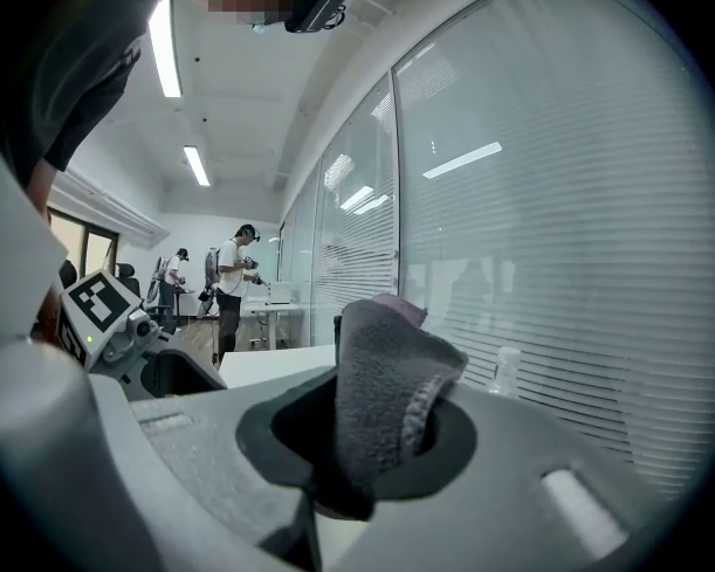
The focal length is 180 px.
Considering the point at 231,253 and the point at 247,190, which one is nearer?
the point at 231,253

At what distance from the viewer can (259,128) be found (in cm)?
200.9

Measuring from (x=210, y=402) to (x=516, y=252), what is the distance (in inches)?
20.96

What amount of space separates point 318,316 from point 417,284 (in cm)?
106.4

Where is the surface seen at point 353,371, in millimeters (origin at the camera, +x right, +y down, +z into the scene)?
(-2, 47, 92)

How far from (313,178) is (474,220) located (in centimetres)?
193.3

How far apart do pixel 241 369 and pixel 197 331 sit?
131.35 inches

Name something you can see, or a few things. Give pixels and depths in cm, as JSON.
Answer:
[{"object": "cloth", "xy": [391, 378], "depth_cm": 8.7}]

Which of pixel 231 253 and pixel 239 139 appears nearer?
pixel 231 253

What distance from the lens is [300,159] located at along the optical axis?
2.495 metres

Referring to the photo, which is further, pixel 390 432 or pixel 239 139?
pixel 239 139

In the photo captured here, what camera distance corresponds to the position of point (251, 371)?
0.519 metres

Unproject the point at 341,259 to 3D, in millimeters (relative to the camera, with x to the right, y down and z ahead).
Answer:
(-106, -175, 1129)

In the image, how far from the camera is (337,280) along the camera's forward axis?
3.823ft

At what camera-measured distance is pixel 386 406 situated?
7.4 centimetres

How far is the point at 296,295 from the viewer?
85.22 inches

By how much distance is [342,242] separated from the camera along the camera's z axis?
1125mm

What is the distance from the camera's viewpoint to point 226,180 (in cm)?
318.3
